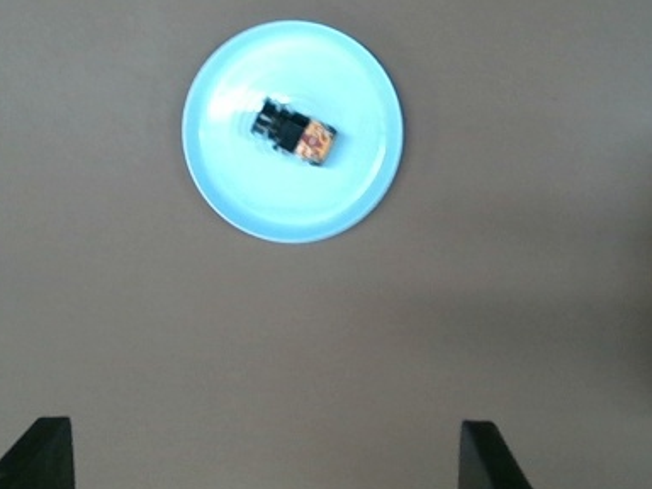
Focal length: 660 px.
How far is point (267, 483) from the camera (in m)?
0.61
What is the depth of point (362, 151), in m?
0.56
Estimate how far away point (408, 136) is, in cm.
56.8
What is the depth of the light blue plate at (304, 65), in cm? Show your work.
True size ≈ 18.7 cm
Edges: (292, 21), (292, 241)
Size in the image = 241 − 21 = 220 px
Depth = focal length × true size / size in the image = 660 × 18.7 / 220 = 56.1 cm
